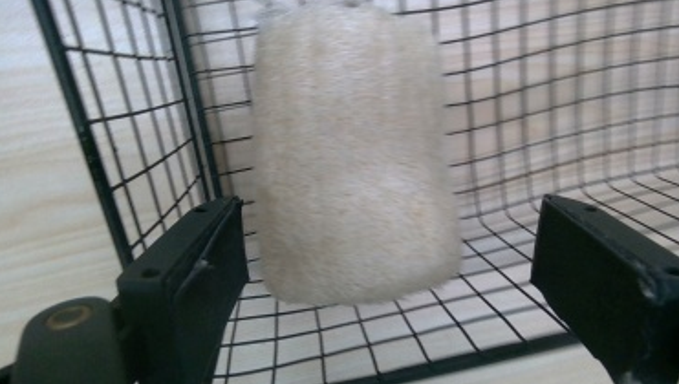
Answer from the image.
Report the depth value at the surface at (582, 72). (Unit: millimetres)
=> 172mm.
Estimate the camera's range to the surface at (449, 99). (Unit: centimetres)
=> 16.7cm.
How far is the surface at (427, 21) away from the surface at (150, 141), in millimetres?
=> 118mm.
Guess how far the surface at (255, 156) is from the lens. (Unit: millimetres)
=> 114mm.
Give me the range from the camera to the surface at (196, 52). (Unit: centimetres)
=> 14.7cm.
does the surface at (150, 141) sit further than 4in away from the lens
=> Yes.
